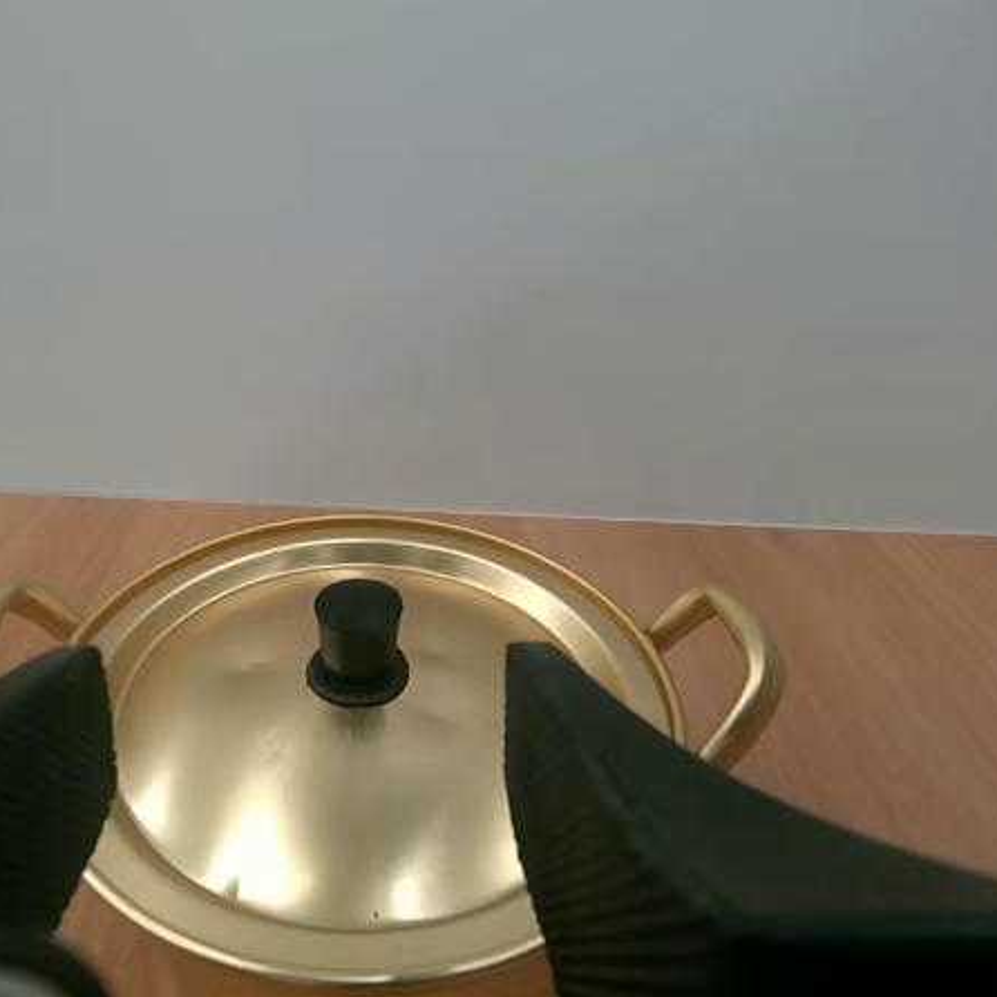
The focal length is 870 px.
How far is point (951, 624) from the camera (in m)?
0.386
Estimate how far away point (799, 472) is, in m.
0.441
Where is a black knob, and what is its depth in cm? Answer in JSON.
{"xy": [356, 669], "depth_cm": 21.8}
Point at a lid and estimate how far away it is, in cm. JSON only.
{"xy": [307, 830], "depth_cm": 19.3}
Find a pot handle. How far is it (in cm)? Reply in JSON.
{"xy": [705, 602], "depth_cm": 25.2}
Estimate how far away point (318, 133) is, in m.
0.371
